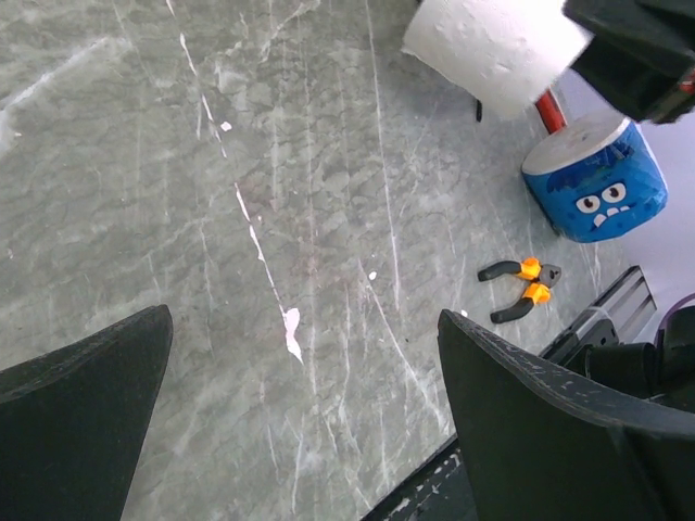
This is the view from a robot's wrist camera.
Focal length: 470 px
- sideways offset of the blue roll from fingertips: right by 10.7 inches
